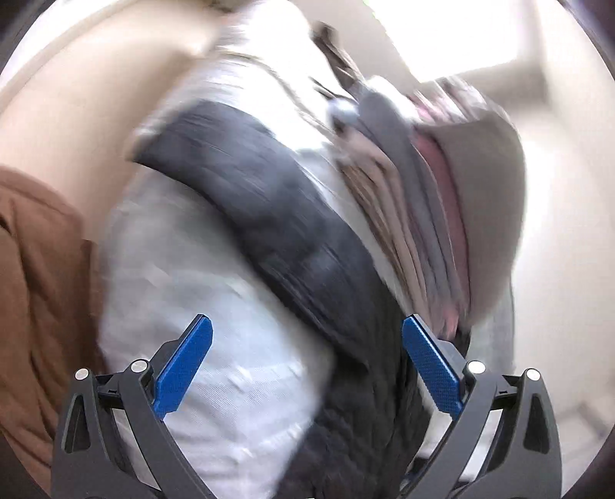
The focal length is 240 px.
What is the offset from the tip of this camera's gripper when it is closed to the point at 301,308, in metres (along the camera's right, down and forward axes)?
(-0.003, 0.017, 0.085)

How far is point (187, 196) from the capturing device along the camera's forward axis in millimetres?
163

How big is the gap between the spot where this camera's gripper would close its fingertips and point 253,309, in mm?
62

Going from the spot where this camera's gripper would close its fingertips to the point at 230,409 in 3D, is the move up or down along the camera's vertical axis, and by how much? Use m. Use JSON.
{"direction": "down", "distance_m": 0.074}

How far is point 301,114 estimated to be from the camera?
378mm

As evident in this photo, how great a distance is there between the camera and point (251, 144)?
7.45 inches

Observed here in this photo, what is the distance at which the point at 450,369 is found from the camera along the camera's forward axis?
0.215 ft

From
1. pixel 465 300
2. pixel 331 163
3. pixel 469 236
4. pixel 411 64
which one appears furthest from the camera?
pixel 411 64

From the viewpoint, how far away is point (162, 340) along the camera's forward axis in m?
0.124

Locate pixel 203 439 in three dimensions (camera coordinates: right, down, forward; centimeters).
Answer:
(-6.7, 12.4, 11.0)

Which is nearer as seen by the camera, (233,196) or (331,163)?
(233,196)

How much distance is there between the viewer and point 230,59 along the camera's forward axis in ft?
0.858

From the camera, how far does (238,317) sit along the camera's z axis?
0.163 m

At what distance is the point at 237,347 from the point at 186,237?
0.280 ft

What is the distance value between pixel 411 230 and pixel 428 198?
0.312 feet

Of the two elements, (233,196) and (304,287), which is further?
(304,287)

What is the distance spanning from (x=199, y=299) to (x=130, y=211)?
0.341 ft

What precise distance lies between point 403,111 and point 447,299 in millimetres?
632

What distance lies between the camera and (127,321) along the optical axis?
0.125 metres

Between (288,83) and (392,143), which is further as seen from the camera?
(392,143)

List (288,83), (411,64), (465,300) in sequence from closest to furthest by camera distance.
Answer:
(288,83)
(465,300)
(411,64)

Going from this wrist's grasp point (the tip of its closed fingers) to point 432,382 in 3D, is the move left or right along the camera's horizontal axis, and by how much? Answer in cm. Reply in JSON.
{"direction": "right", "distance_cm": 5.1}

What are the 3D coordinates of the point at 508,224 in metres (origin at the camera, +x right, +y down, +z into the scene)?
(0.515, -0.070, 0.440)

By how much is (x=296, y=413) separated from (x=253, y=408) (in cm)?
5.6

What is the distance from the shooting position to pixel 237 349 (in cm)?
15.4

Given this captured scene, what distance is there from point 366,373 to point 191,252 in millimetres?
252

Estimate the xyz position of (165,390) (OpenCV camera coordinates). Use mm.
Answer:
(-48, 48, 61)
